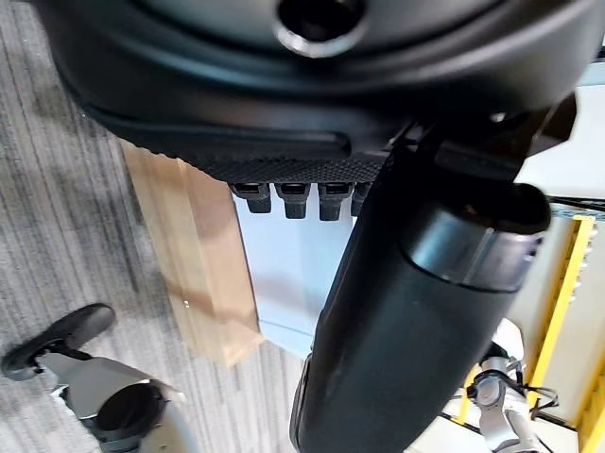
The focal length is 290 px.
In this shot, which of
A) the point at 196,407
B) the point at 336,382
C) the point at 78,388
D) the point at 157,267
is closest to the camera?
the point at 336,382

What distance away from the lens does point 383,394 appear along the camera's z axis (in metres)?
0.067

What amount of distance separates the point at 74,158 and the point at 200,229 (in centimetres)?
25.6

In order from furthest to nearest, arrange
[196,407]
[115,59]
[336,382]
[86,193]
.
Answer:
1. [196,407]
2. [86,193]
3. [336,382]
4. [115,59]

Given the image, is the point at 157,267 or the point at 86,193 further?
the point at 157,267

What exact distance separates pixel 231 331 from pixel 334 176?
2.041 feet

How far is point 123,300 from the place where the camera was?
617 mm

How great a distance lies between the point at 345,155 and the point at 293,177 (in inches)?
1.70

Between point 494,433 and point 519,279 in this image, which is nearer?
point 519,279

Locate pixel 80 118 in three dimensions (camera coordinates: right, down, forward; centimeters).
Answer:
(-42.4, -21.5, 51.0)

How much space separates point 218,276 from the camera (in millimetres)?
584

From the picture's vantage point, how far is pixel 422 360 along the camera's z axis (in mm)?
60

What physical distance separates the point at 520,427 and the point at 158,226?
0.712 m

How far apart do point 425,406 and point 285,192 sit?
106 millimetres

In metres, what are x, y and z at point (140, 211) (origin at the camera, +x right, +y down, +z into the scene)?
(-0.379, -0.056, 0.613)

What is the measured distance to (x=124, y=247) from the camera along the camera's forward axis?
60.0 centimetres

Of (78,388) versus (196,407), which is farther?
(196,407)

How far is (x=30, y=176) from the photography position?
0.470 meters

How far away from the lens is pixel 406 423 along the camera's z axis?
0.071 metres

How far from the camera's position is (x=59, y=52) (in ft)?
0.136

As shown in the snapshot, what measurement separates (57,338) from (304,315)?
449 mm

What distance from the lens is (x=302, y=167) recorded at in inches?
3.42

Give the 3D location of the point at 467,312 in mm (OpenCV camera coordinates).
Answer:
(28, 14, 54)
